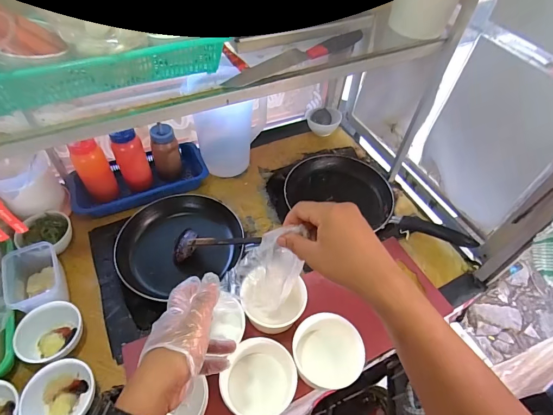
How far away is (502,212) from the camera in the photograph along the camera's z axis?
24.57 inches

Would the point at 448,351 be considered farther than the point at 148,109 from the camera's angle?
No

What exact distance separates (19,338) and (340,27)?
698 mm

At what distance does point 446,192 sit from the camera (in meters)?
0.715

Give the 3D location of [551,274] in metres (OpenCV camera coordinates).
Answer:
(0.434, 0.106, 0.543)

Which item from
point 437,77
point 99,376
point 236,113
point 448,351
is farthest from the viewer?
point 236,113

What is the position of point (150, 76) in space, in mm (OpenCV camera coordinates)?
(-157, -163, 429)

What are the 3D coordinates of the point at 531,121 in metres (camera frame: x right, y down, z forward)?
(0.393, -0.133, 0.529)

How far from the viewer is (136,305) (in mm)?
618

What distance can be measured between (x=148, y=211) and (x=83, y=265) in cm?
15.7

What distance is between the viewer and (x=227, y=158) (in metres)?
0.795

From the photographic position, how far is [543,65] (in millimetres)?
491

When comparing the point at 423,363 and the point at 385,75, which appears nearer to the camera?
the point at 423,363

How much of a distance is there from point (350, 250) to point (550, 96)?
405mm

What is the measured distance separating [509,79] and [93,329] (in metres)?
0.791

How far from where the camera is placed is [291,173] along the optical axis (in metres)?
0.784

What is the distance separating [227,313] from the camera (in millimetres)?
585

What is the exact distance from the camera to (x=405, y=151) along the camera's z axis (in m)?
0.757

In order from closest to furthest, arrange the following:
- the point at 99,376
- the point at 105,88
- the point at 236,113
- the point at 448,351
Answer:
the point at 448,351, the point at 105,88, the point at 99,376, the point at 236,113

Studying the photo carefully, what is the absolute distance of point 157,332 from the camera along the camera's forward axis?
372 mm

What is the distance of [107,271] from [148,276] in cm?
8.5

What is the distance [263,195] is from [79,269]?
0.396 metres
